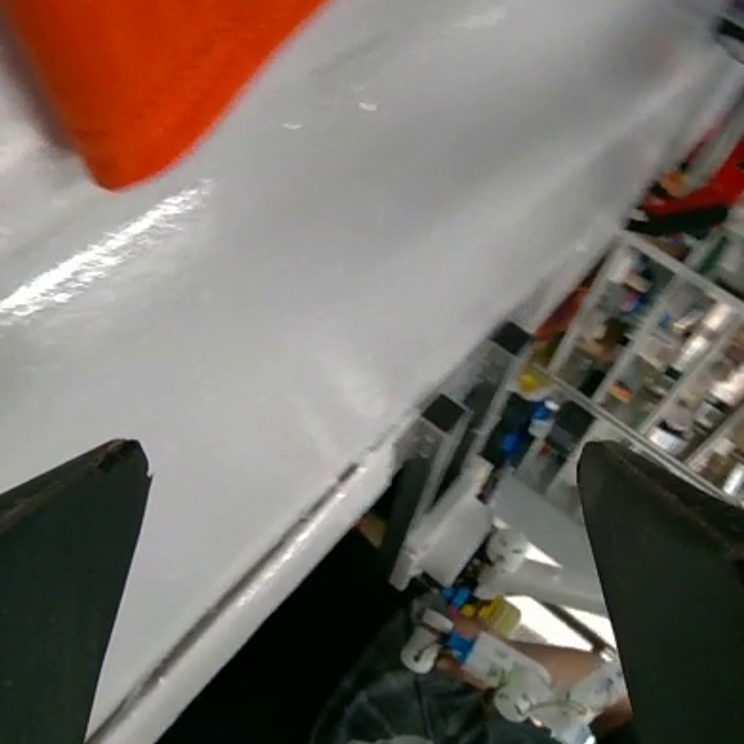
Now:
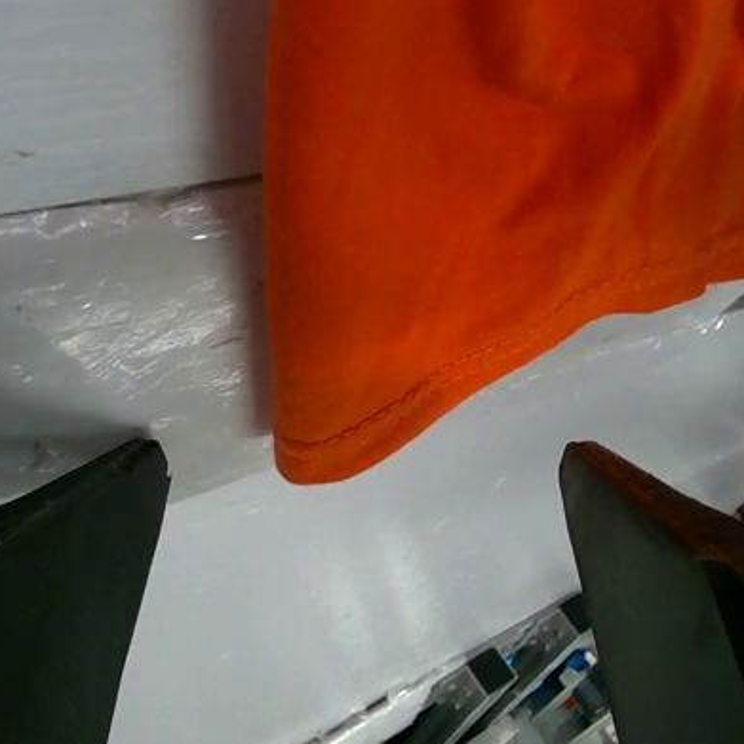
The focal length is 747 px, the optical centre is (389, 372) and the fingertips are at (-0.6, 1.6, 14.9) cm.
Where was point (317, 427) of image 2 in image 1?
[107, 108]
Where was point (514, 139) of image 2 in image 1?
out of view
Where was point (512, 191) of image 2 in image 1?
out of view
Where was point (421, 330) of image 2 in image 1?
out of view
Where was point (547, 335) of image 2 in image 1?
out of view
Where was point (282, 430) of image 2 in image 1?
[79, 130]
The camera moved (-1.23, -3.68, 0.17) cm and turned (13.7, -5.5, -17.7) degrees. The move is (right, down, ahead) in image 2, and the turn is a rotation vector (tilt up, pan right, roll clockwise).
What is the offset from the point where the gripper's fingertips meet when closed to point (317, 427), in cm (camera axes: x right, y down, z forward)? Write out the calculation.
Match in image 1: (107, 108)
Lens distortion: small
Corrected for the turn = (107, 108) rotated by (-13.7, 5.5, 17.7) degrees = (259, 243)
Shift in y = 243 − 427 = -184 px
Pixels from centre = 243 − 372 = -129 px
Depth = (focal length × move down − pixels from centre × move ahead) ÷ shift = (747 × (-3.68) − (-129) × 0.17) ÷ (-184) = (-2748.96 − (-21.93)) ÷ (-184) = -2727.03 ÷ (-184) = 14.8 cm
Right of the camera = (x − centre x) × depth ÷ focal length = (317 − 389) × 14.8 ÷ 747 = -1.4 cm
Down from the camera = (y − centre y) × depth ÷ focal length = (427 − 372) × 14.8 ÷ 747 = 1.1 cm
Offset = (right, down, depth) − fingertips = (-1.4, 1.1, 14.8) − (-0.6, 1.6, 14.9) = (-0.8, -0.5, -0.1) cm
Between the fingers? yes
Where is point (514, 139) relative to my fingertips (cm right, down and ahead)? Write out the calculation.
Match in image 1: out of view, so can't triangulate
Estimated depth ≈ 13.2 cm
Right of the camera = (x − centre x) × depth ÷ focal length = (514 − 389) × 13.2 ÷ 747 = 2.2 cm
Down from the camera = (y − centre y) × depth ÷ focal length = (139 − 372) × 13.2 ÷ 747 = -4.1 cm
Offset = (right, down, depth) − fingertips = (2.2, -4.1, 13.2) − (-0.6, 1.6, 14.9) = (2.8, -5.7, -1.7) cm
Between the fingers? no
